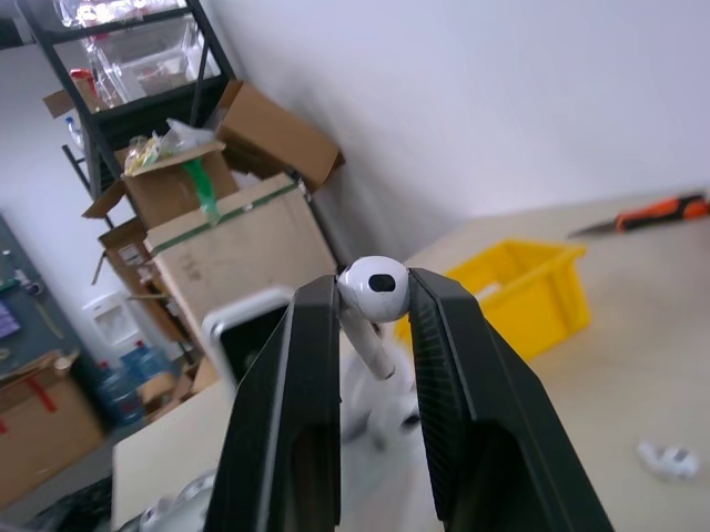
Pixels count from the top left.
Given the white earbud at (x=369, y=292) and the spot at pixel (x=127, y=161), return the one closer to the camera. the white earbud at (x=369, y=292)
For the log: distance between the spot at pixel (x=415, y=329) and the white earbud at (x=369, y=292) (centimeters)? 1.5cm
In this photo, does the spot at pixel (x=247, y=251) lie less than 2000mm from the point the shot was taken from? yes
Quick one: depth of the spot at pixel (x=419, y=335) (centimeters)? 8.3cm
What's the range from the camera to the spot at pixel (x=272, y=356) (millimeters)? 69mm
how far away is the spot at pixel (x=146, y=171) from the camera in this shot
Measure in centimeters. 101.8cm
